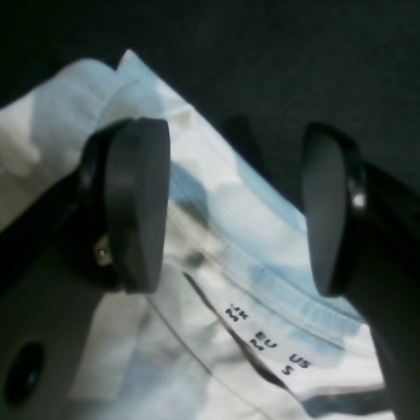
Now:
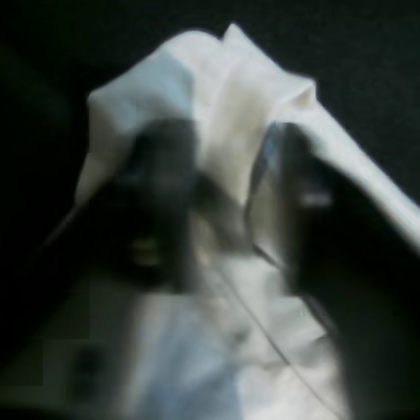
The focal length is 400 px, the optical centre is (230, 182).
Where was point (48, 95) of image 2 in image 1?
out of view
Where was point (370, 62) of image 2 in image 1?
[257, 87]
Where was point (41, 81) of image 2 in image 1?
out of view
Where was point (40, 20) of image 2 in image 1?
out of view
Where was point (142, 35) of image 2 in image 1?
[55, 63]
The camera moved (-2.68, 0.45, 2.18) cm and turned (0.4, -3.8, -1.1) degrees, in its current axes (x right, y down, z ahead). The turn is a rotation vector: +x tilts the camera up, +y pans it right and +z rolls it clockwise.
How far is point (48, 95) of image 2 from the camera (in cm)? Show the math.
Match in image 1: out of view, so can't triangulate
Estimated depth ≈ 14.7 cm
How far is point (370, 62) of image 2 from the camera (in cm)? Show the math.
Match in image 1: (257, 87)
Lens distortion: small
With the camera's turn undone = (257, 87) rotated by (-0.4, 3.8, 1.1) degrees = (286, 90)
Shift in x = 286 - 370 = -84 px
Pixels from centre = 286 - 230 = 56 px
Depth = (focal length · move right - pixels from centre · move ahead) / shift = (400 · (-2.68) - 56 · 2.18) / (-84) = (-1072 - 122.08) / (-84) = -1194.08 / (-84) = 14.2 cm
